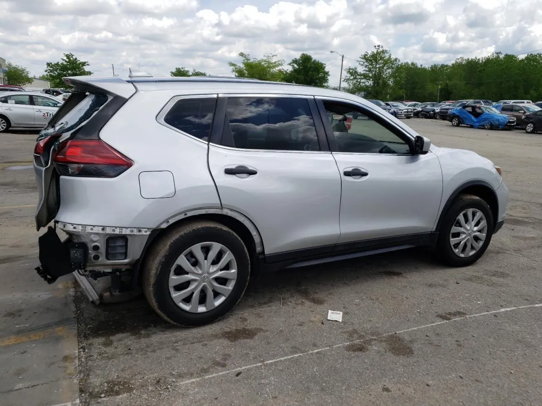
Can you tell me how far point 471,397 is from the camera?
9.50 ft

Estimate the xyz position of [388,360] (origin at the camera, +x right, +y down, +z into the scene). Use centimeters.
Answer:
(77, 104, 326)

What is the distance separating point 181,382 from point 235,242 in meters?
1.04

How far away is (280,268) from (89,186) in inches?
63.4

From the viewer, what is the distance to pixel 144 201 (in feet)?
10.6

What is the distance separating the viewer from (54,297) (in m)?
4.09

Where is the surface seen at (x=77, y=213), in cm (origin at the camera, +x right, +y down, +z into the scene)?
(-125, 7, 316)

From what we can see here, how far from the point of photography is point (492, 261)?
5289 millimetres

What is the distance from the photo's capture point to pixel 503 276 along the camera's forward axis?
486 cm

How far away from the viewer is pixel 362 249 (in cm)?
434

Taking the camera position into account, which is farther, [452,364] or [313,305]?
[313,305]

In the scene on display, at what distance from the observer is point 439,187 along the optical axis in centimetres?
460

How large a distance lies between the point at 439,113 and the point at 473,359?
4059 centimetres

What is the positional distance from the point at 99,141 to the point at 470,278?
3615mm

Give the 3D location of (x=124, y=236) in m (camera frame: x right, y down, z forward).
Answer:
(-0.97, 0.23, 3.24)

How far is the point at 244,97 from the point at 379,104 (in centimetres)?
3704

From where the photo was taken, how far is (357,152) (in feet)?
13.9

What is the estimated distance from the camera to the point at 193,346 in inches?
133

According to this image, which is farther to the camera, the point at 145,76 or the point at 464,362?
the point at 145,76

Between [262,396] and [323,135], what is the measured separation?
2.13 meters

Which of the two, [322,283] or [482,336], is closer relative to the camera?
[482,336]
